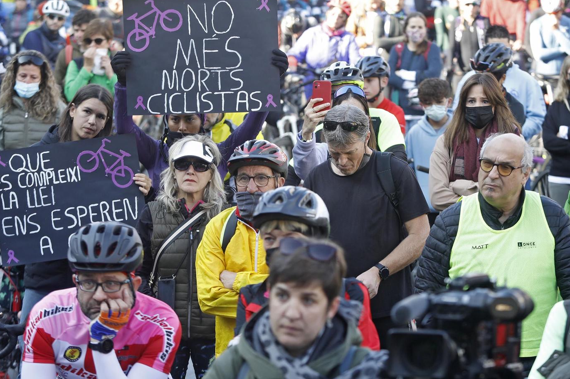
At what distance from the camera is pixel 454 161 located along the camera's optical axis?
46.6 feet

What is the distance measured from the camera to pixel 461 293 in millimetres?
6434

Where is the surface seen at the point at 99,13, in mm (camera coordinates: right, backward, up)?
(-2475, -29426, 2345)

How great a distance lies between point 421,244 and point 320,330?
14.2 feet

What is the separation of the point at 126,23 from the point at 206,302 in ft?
12.8

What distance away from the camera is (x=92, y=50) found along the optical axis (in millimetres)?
20874

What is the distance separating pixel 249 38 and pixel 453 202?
170cm

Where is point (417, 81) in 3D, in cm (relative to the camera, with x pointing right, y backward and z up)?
(149, -2487, 122)

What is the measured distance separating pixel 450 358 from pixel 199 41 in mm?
8089

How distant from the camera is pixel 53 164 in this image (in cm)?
1356

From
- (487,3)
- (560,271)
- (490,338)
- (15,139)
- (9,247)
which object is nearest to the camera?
(490,338)

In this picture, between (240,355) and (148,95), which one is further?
(148,95)

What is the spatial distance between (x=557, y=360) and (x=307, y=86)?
2086cm

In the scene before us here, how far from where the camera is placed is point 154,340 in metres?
9.11

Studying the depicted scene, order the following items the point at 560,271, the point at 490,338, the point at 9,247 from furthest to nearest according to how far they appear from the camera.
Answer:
the point at 9,247 → the point at 560,271 → the point at 490,338

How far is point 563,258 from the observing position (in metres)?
10.3

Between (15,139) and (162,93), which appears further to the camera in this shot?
(15,139)

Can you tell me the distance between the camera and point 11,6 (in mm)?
45231

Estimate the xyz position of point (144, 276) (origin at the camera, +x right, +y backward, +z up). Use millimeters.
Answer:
(-765, -12053, -478)

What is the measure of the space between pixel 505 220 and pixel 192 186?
2.11 meters

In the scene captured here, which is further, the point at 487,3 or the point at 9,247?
the point at 487,3

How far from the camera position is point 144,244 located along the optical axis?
1201cm

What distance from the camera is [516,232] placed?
34.2ft
